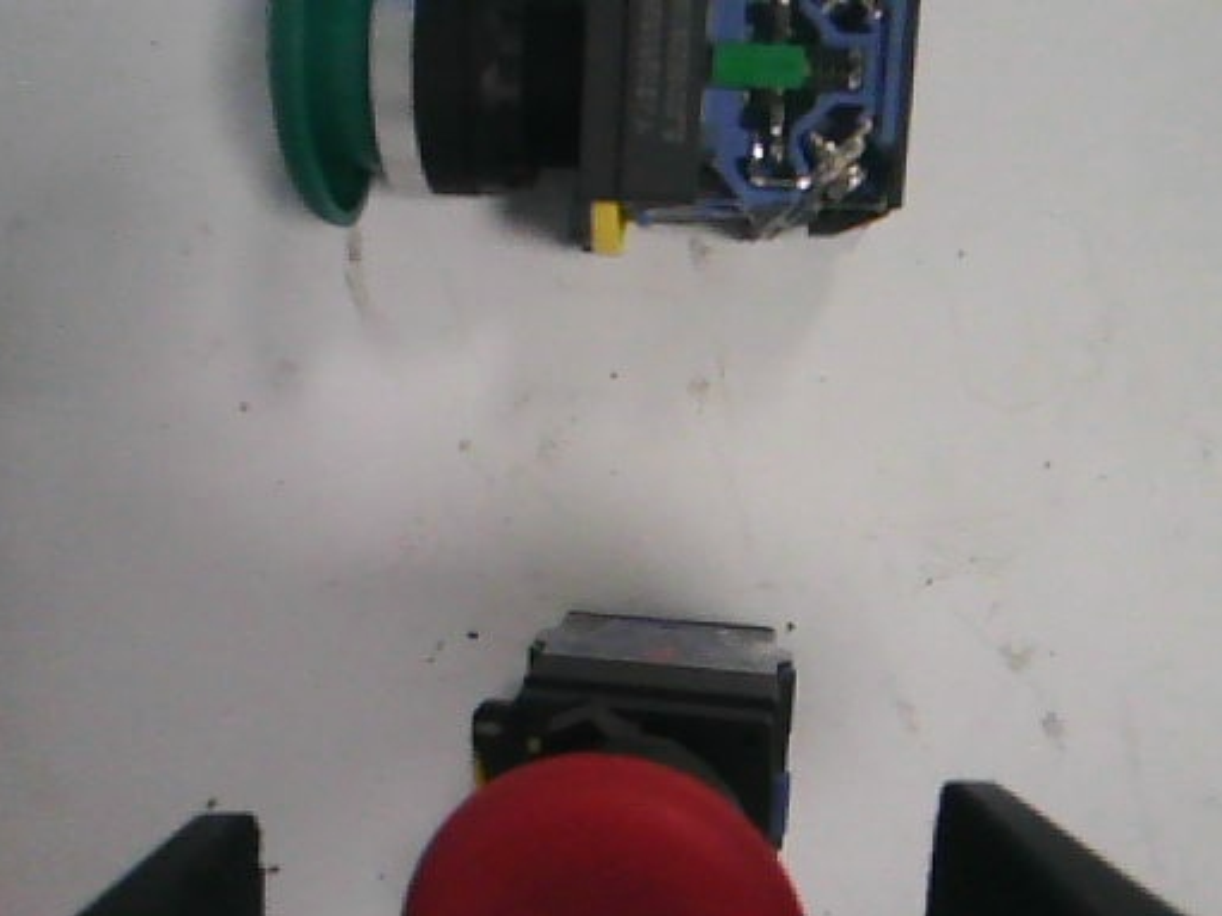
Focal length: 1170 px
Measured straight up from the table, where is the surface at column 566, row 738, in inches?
1.7 inches.
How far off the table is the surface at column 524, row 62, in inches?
1.1 inches.
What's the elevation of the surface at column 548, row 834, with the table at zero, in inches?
2.9 inches.
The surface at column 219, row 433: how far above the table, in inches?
0.0 inches.
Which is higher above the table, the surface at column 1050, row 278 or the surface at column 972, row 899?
The surface at column 972, row 899.
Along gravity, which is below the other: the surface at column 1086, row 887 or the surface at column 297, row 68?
The surface at column 297, row 68.
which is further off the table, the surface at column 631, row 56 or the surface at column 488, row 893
The surface at column 488, row 893.
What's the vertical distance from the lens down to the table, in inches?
6.8 inches.
